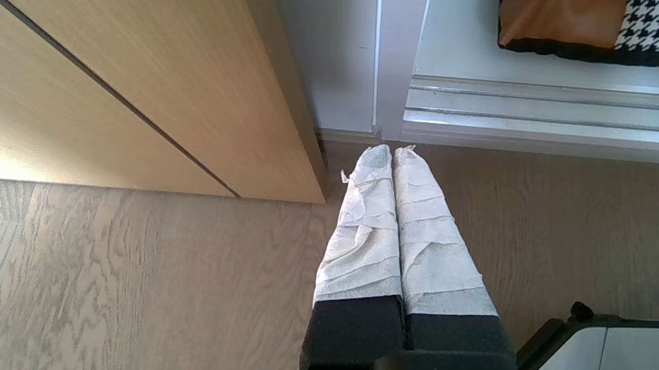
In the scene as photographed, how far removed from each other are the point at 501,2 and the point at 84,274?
82.6 centimetres

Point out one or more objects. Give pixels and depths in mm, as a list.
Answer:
- wood floor (138, 285): 692 mm

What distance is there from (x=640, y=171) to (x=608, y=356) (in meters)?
0.44

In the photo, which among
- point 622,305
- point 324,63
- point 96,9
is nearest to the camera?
point 96,9

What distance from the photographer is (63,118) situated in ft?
1.42

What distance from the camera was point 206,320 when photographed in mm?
670

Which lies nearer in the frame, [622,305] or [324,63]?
[324,63]

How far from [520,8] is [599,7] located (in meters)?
0.12

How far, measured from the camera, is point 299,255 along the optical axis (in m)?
0.69

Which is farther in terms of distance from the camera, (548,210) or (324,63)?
(548,210)

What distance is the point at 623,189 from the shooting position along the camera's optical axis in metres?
0.69

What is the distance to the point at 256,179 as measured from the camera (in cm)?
58.8

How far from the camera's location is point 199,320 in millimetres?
671

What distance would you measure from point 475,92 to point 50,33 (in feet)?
1.97

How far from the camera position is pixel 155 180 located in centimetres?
65.4

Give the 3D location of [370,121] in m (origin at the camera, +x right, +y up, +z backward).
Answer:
(0.066, 0.101, -0.644)

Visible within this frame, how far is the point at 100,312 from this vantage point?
0.69 m

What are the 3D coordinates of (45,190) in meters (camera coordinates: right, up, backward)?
(-0.509, -0.010, -0.750)
